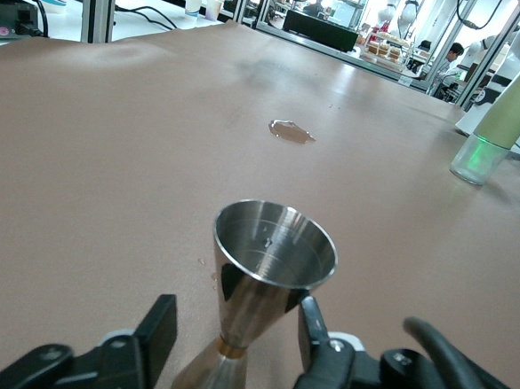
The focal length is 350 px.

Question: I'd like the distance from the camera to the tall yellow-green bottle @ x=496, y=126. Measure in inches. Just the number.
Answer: 24.8

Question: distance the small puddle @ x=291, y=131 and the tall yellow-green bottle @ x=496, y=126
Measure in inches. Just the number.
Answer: 15.0

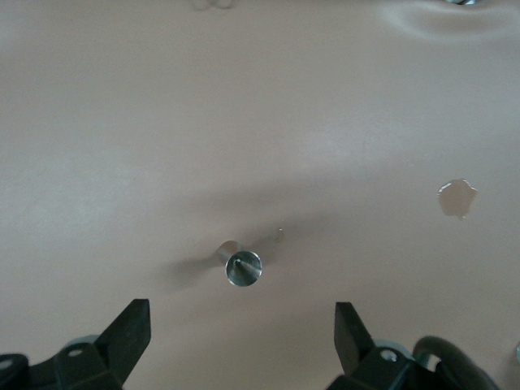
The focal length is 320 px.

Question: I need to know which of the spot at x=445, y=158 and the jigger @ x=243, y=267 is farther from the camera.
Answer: spot at x=445, y=158

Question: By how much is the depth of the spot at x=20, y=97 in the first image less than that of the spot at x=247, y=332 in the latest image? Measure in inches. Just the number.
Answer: 5.2

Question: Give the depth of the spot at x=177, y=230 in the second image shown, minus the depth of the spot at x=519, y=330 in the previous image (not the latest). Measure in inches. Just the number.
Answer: 6.8

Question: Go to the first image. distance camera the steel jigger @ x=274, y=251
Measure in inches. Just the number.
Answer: 5.4

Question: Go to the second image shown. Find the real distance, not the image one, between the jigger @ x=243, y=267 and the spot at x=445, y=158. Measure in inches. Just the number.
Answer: 19.1

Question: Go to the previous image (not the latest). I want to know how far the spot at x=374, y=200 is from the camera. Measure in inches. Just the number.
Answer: 18.6

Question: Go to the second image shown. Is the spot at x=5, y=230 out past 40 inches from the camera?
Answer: Nope

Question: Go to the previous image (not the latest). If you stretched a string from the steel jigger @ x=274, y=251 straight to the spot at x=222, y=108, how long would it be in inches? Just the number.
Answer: 19.3

